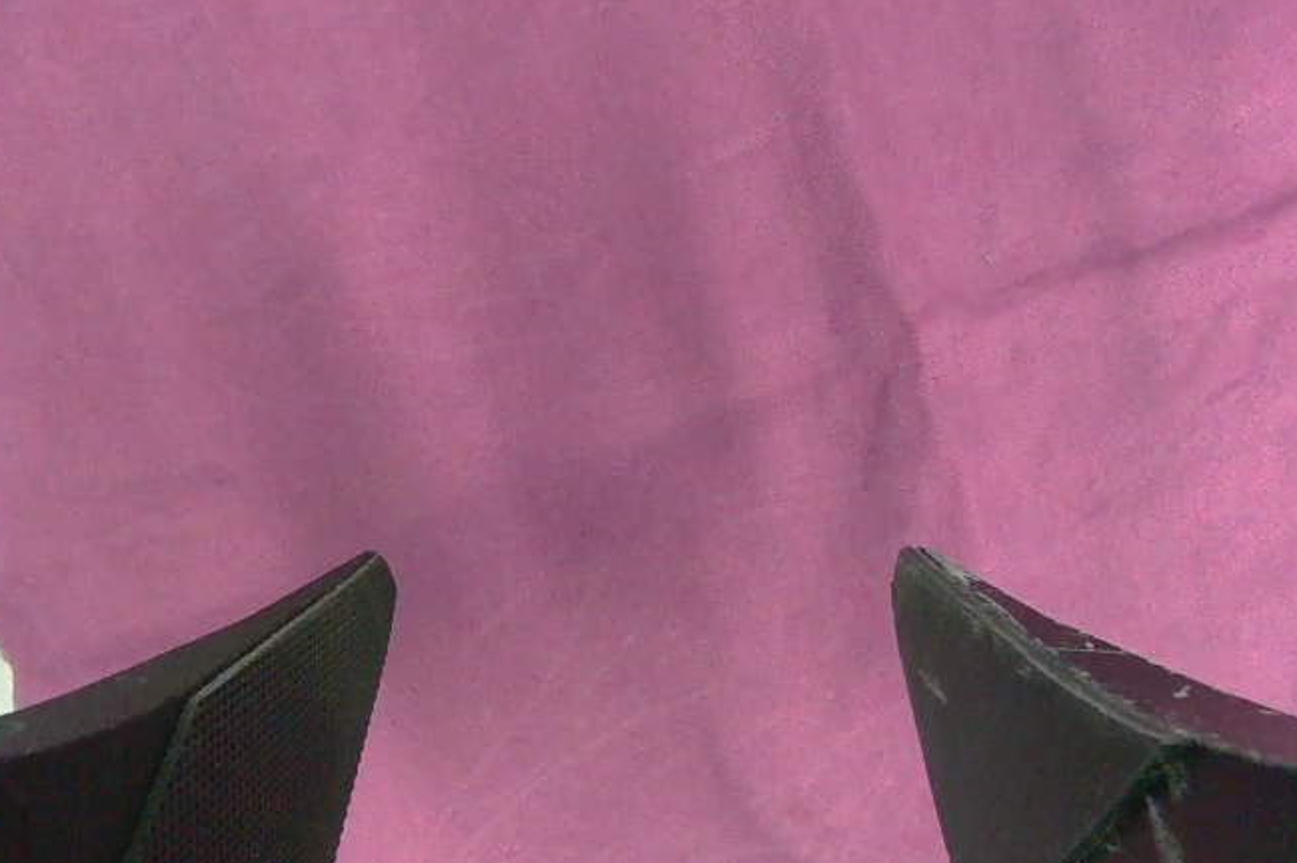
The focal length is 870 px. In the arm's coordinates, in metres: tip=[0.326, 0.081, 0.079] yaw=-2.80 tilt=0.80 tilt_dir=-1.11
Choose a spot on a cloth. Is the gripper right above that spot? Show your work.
Cloth: pixel (630, 294)
Going straight down, the gripper lands at: (666, 515)
Gap right in the picture ≈ -0.009 m
Gap up in the picture ≈ 0.053 m
Picture right, in the arm's axes = (cos(yaw), sin(yaw)) = (cos(-2.80), sin(-2.80)) = (-0.942, -0.335)
Picture up, in the arm's axes = (-sin(yaw), cos(yaw)) = (0.335, -0.942)
Move = gap right × picture right + gap up × picture up = -0.009 × (-0.942, -0.335) + 0.053 × (0.335, -0.942) = (0.026, -0.047) m
Target = tip + move = (0.326, 0.081) + (0.026, -0.047) = (0.352, 0.034) m
Distance to move = √(0.026² + (-0.047)²) = 0.054 m
Lined up (within 0.02 m)? 0.054 ≥ 0.02, so no
